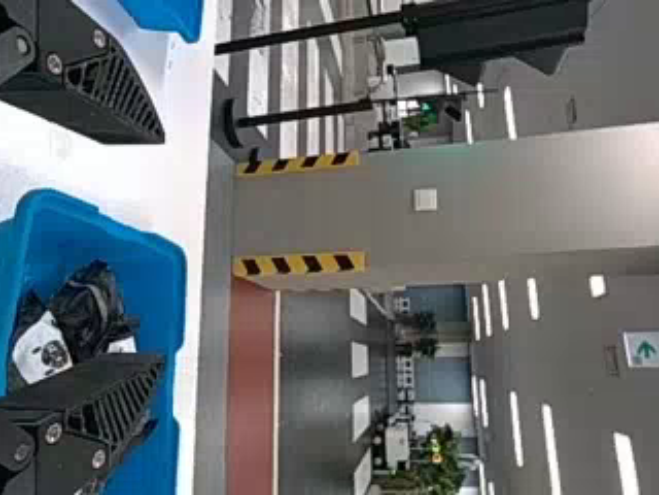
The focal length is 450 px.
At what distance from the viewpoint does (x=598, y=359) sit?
416.4 cm

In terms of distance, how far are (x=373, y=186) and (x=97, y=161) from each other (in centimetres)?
218.1

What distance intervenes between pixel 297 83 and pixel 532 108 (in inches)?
117.86

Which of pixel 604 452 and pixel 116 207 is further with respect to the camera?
pixel 604 452

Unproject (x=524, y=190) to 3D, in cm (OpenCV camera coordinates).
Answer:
(104.7, -30.7, 242.6)

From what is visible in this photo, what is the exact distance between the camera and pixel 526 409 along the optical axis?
7.199 metres

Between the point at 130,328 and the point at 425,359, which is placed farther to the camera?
the point at 425,359

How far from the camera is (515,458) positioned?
26.204 feet

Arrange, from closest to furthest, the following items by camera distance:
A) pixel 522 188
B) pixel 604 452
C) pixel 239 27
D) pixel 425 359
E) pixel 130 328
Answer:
pixel 130 328
pixel 522 188
pixel 239 27
pixel 604 452
pixel 425 359

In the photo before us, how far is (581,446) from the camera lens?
15.578 ft

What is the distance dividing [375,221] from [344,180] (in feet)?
1.060

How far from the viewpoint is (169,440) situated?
1.615 ft

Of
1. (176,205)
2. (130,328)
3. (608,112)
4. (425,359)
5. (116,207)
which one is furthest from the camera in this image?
(425,359)

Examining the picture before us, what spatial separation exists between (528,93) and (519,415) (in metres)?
5.246

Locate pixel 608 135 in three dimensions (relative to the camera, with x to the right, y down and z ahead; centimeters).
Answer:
(149.4, -60.3, 240.9)

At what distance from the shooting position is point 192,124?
0.742m

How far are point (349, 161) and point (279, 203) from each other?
0.489 meters

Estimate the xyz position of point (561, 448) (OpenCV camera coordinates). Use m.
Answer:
(2.803, 2.435, 5.450)

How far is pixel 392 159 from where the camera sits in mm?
2634

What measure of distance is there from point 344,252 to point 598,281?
270.7 centimetres

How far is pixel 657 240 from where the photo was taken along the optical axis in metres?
2.218

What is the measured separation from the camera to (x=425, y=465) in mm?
8559

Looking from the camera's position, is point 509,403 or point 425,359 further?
point 425,359
